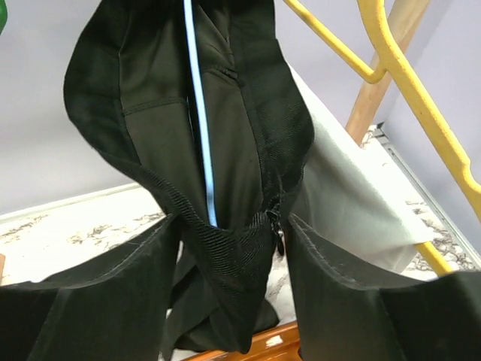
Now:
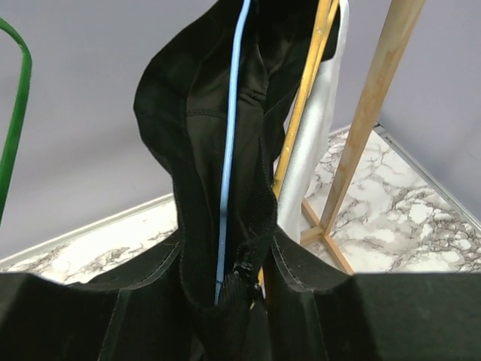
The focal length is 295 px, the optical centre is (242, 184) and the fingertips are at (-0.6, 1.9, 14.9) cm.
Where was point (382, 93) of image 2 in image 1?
[379, 95]
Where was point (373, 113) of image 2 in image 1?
[367, 115]
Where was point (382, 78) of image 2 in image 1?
[379, 79]
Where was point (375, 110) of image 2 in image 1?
[370, 113]
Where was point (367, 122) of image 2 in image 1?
[361, 124]
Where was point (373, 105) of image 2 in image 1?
[368, 107]
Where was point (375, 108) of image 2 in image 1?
[370, 110]
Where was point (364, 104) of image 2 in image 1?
[359, 105]
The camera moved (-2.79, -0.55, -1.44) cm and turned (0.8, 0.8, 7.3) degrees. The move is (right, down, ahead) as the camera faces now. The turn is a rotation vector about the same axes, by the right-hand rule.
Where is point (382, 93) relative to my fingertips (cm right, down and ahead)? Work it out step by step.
Match in image 1: (379, 95)
Lens distortion: small
With the camera's turn undone = (379, 95) rotated by (-0.8, -0.8, -7.3) degrees = (361, 84)
Disparity in x = 361 - 382 = -21 px
Pixels from centre = 361 - 242 = 119 px
Depth = (focal length × move right - pixels from centre × move ahead) / disparity = (295 × (-2.79) - 119 × (-1.44)) / (-21) = (-823.05 - (-171.36)) / (-21) = -651.69 / (-21) = 31.0 cm
Right of the camera ≈ 14.9 cm
Down from the camera ≈ -9.6 cm
Offset = (right, down, depth) - fingertips = (14.9, -9.6, 31.0) - (-0.6, 1.9, 14.9) = (15.5, -11.5, 16.1) cm
Between the fingers? no
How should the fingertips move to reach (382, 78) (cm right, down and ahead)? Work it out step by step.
Match in image 1: (379, 79)
Lens distortion: small
With the camera's turn undone = (379, 79) rotated by (-0.8, -0.8, -7.3) degrees = (359, 68)
Disparity in x = 359 - 382 = -23 px
Pixels from centre = 359 - 242 = 117 px
Depth = (focal length × move right - pixels from centre × move ahead) / disparity = (295 × (-2.79) - 117 × (-1.44)) / (-23) = (-823.05 - (-168.48)) / (-23) = -654.57 / (-23) = 28.5 cm
Right of the camera ≈ 13.7 cm
Down from the camera ≈ -10.3 cm
Offset = (right, down, depth) - fingertips = (13.7, -10.3, 28.5) - (-0.6, 1.9, 14.9) = (14.3, -12.2, 13.6) cm
Between the fingers? no
